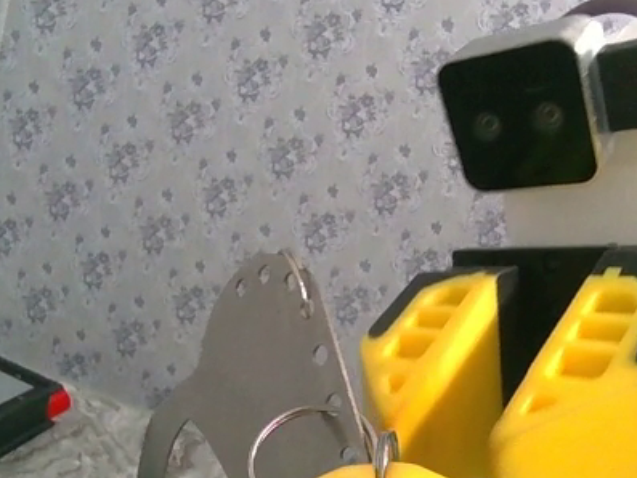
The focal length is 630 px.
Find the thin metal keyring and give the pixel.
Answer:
[381,446]

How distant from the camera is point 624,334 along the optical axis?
129mm

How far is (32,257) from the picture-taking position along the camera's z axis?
29.78 inches

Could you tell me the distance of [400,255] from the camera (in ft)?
2.199

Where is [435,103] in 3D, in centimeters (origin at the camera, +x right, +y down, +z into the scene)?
(12.0, -13.7, 63.9)

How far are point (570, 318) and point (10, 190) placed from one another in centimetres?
73.7

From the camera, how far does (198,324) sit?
72.9 centimetres

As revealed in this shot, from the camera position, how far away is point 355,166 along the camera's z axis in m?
0.665

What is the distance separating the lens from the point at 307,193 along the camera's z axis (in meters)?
0.680

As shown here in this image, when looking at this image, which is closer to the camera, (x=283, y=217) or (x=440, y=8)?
(x=440, y=8)

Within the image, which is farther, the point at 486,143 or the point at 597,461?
the point at 486,143

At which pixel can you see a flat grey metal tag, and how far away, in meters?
[257, 363], 0.128 meters

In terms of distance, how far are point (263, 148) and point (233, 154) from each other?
0.035 meters

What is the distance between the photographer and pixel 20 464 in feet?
1.759

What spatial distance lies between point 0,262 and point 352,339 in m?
0.424

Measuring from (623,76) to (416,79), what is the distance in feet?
1.631

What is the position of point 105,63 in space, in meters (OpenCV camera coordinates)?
(-0.227, -0.188, 0.701)

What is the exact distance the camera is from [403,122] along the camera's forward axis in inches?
25.53

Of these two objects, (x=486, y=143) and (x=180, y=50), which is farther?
(x=180, y=50)
